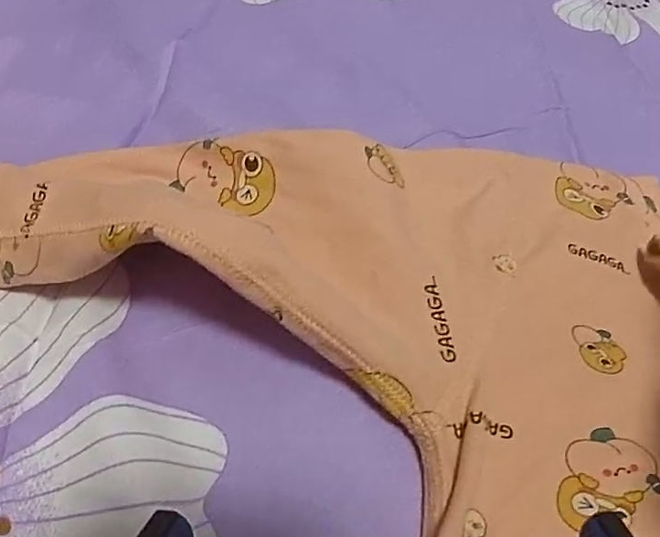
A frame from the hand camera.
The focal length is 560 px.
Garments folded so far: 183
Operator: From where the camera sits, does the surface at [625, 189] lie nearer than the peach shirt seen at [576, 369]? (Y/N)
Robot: N
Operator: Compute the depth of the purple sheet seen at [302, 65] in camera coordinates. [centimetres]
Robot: 31.5 cm.
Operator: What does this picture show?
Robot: A peach-coloured garment with a cartoon print lies spread out on a purple sheet with white flower patterns, with two dark gripper tips at the bottom edge.
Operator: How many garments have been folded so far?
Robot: 183 garments
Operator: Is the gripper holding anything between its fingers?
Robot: No, the gripper's fingers are apart and nothing is held between them.
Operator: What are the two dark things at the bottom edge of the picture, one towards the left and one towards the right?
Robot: The gripper's fingertips
